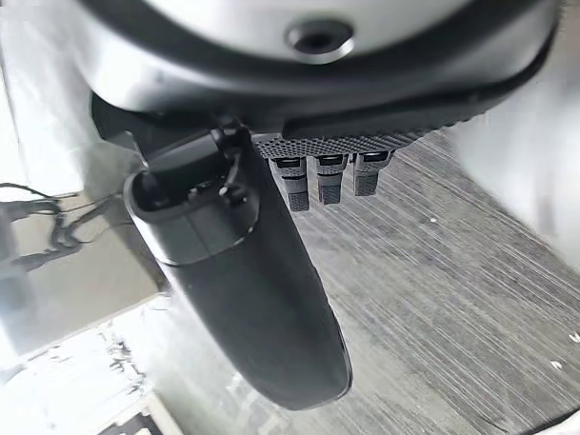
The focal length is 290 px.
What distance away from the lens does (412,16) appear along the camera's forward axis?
0.143 feet

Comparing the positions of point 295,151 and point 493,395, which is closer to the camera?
point 295,151

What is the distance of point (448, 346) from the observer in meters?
0.639

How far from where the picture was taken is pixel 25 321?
1.272m

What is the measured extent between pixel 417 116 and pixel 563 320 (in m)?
0.670

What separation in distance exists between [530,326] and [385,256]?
0.298 meters

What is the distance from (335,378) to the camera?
2.98 inches

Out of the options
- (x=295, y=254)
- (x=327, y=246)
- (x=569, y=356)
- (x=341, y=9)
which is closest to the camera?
(x=341, y=9)

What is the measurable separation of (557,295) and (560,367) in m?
0.148

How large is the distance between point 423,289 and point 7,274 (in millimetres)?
1414

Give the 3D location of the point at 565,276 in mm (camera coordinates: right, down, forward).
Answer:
(479, 103, 485)

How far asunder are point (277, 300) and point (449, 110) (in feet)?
0.182

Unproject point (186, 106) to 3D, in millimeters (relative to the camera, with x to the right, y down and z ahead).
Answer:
(-19, -21, 54)

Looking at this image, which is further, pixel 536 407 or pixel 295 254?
pixel 536 407

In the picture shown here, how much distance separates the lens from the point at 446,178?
558 mm

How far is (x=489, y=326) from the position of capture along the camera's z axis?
57.5 centimetres

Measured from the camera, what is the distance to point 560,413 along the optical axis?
20.71 inches

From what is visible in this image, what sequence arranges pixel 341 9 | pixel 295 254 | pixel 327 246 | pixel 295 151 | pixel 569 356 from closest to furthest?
1. pixel 341 9
2. pixel 295 254
3. pixel 295 151
4. pixel 569 356
5. pixel 327 246

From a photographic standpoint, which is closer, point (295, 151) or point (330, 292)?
point (295, 151)

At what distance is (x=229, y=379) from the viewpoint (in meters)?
1.479

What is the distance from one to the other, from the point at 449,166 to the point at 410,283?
0.905 ft

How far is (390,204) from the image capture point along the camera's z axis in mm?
640

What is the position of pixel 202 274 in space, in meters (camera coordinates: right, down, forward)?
(-0.019, 0.012, 0.060)
